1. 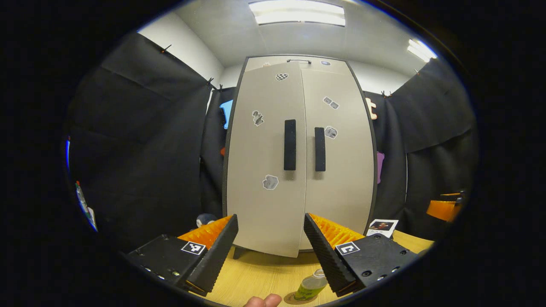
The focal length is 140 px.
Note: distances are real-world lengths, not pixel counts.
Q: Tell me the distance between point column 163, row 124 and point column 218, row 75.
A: 179.7 centimeters
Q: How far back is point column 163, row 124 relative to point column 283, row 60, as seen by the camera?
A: 12.7 centimeters
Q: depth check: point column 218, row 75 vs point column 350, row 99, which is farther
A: point column 218, row 75
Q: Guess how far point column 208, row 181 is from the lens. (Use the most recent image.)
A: 102.1 centimeters
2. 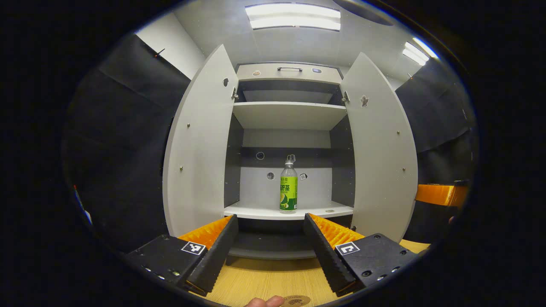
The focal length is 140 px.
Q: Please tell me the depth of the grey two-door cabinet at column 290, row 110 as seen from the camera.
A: 51.7 centimeters
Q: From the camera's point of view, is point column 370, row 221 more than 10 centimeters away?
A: yep
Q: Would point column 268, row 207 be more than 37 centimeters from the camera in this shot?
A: yep
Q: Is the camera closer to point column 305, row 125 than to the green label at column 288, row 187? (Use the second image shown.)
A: nope
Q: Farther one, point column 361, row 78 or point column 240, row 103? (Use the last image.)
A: point column 240, row 103
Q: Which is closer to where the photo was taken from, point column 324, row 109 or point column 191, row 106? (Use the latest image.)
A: point column 191, row 106
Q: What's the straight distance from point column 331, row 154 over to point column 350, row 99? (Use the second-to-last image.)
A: 26.3 centimeters
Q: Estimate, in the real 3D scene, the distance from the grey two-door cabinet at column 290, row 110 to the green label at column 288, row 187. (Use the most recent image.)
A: 32.7 centimeters
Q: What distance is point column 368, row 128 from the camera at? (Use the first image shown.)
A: 40.0 centimeters
